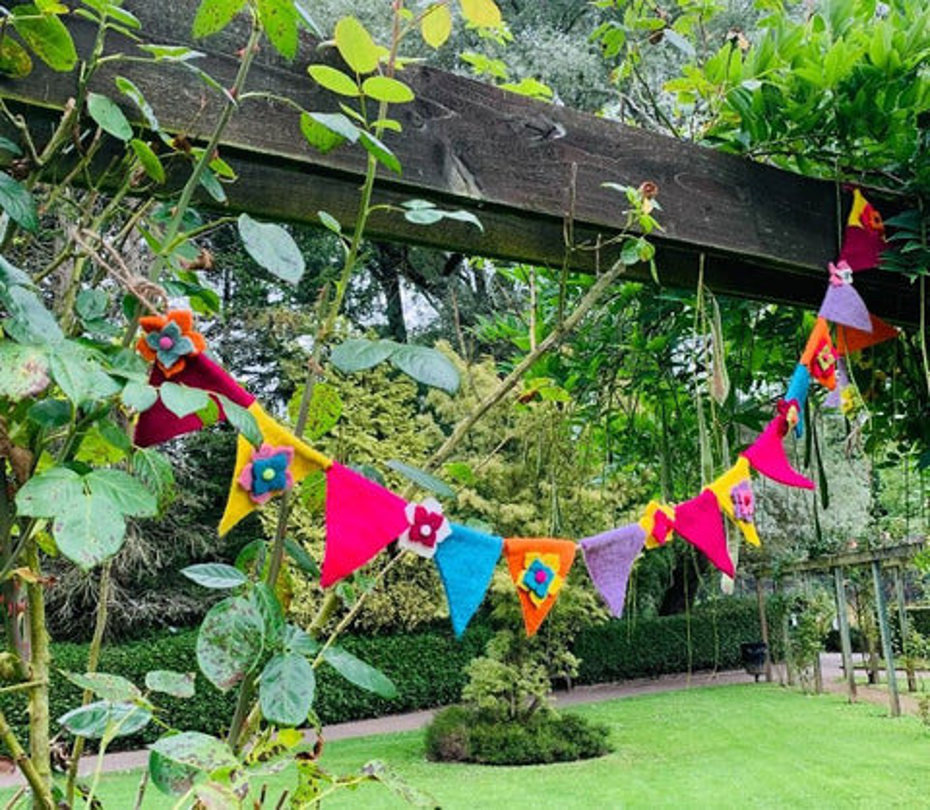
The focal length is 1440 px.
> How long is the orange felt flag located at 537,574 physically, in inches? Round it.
7 inches
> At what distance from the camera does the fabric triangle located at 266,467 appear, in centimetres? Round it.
214 centimetres
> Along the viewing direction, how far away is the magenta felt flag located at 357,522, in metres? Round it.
2.29 metres
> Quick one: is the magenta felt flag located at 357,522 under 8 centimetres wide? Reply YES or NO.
NO
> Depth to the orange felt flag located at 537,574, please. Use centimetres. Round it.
266 centimetres
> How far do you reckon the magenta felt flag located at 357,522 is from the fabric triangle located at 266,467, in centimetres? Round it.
21 centimetres
